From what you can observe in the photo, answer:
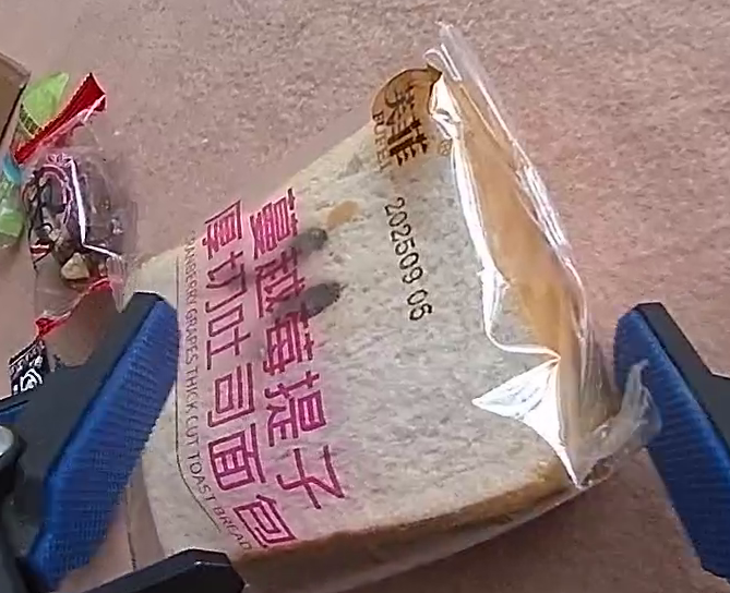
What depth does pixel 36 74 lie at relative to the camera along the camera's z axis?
30.2 centimetres

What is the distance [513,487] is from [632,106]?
0.082 meters

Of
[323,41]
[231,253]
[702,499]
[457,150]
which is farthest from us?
[323,41]

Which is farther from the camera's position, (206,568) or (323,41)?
(323,41)

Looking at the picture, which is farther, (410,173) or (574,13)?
(574,13)

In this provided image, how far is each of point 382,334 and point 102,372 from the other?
4.4 cm

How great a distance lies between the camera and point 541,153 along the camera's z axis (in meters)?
0.140

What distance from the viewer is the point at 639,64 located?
128 mm

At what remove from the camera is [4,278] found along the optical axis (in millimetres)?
274

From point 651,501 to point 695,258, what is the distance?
4.8 centimetres

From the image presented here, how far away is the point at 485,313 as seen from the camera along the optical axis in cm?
10.2

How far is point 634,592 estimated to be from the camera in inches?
4.52

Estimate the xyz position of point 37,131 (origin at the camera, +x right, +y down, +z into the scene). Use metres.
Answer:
(-0.136, -0.061, 0.248)

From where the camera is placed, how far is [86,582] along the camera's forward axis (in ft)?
0.673

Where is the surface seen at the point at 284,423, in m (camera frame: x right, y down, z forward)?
(-0.014, 0.023, 0.116)

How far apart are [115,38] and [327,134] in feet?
0.463

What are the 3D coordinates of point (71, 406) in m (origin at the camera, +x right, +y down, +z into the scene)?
(-0.040, 0.017, 0.087)

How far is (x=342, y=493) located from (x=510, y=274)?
4.5 centimetres

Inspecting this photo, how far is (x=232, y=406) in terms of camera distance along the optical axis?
12.4 centimetres

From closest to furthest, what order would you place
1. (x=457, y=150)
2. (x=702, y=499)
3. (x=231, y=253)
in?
(x=702, y=499), (x=457, y=150), (x=231, y=253)

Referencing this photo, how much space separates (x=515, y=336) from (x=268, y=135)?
11.6cm

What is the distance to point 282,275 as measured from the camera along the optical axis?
12.6 centimetres

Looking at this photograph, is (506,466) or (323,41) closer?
(506,466)
